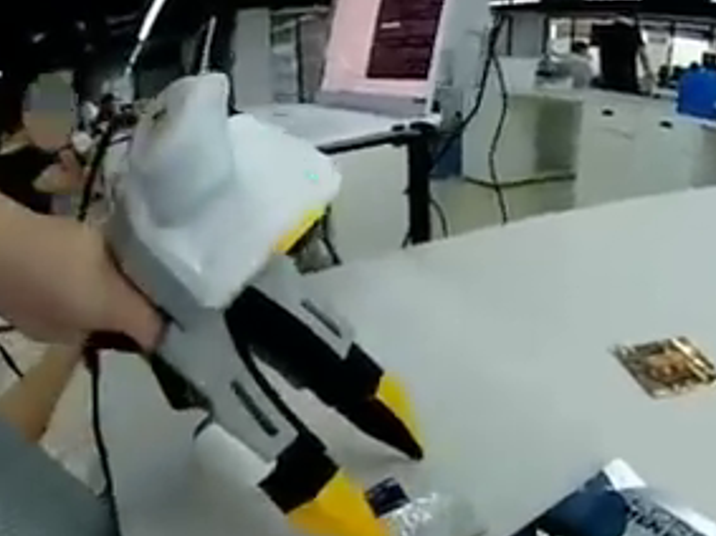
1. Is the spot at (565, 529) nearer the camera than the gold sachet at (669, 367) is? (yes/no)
yes
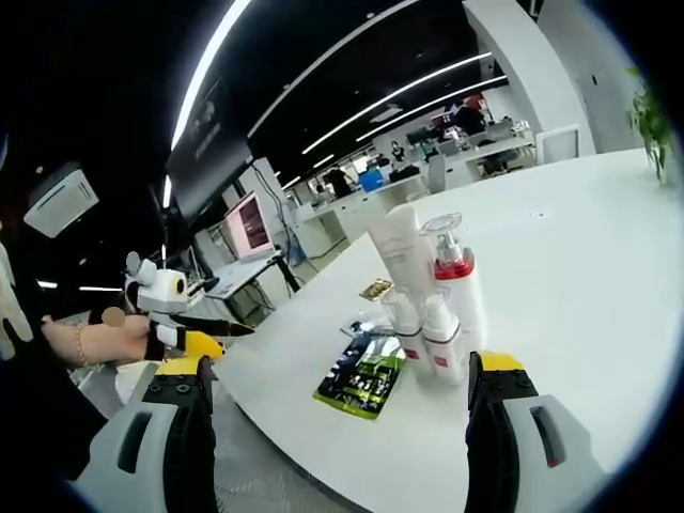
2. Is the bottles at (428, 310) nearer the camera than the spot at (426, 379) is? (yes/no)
yes
